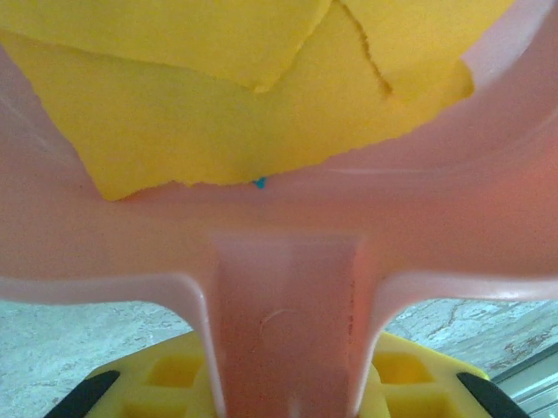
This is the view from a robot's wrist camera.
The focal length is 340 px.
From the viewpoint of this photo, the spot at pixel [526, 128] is 7.0 centimeters away.
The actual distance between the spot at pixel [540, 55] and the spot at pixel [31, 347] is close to 19.5 centimeters.
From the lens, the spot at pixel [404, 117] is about 7.0 centimeters away.
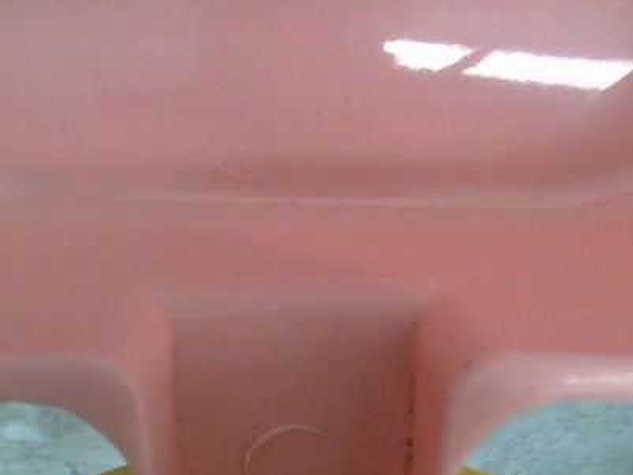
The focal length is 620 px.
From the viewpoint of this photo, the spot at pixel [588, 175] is 7.4 centimeters away.
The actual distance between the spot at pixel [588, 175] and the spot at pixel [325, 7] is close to 3.6 centimeters.
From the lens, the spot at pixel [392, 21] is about 7.1 centimeters away.
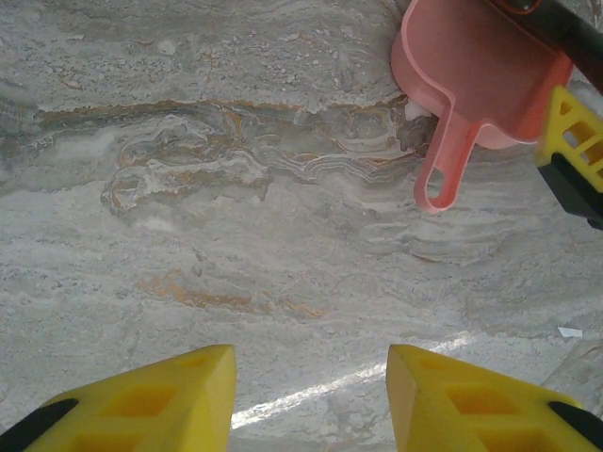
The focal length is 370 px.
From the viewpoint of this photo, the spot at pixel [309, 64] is 25.9 centimeters away.
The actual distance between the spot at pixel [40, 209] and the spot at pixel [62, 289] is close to 5.0 centimeters.
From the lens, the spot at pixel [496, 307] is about 28.4 centimeters away.
